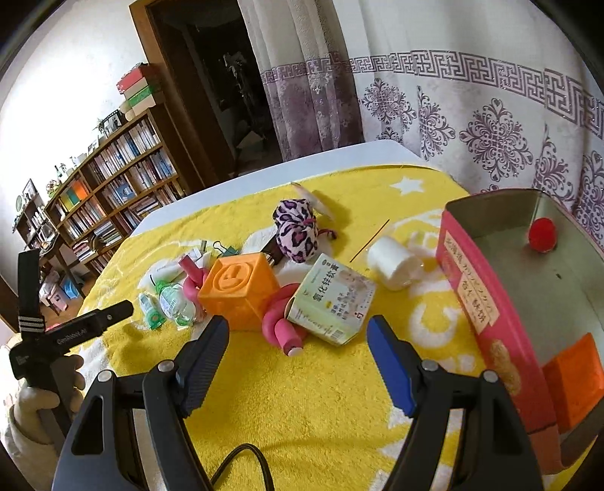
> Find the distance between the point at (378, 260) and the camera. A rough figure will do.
I'd estimate 194 mm.
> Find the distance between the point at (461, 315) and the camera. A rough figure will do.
I'd estimate 155 mm.
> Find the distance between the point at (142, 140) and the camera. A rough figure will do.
I'd estimate 1145 mm.
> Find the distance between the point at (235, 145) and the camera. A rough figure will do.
I'd estimate 2845 mm.
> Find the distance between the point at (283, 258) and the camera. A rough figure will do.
I'd estimate 275 mm.
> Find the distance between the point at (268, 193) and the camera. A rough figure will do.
I'd estimate 428 mm.
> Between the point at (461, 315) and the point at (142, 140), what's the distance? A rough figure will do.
Somewhere around 1748 mm.
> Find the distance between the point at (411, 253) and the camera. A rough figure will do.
Depth: 179 mm.
